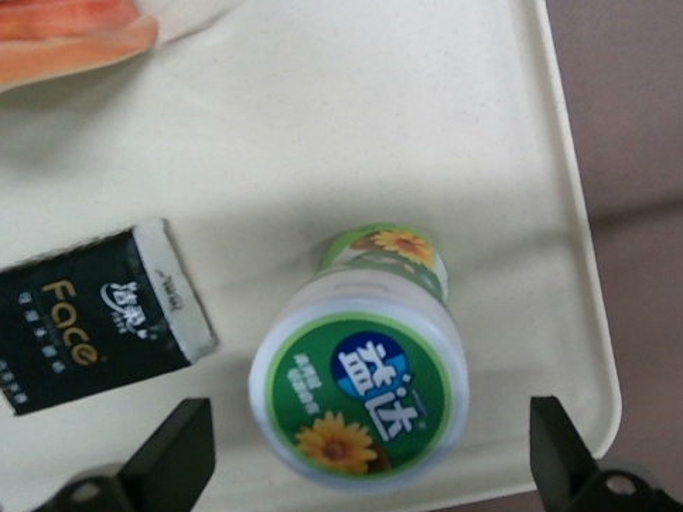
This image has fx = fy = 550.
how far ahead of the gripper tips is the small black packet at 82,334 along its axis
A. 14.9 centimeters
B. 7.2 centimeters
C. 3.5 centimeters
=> C
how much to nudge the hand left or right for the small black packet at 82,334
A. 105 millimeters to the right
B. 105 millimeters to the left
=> B
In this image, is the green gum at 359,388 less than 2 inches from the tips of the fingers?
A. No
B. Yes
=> B
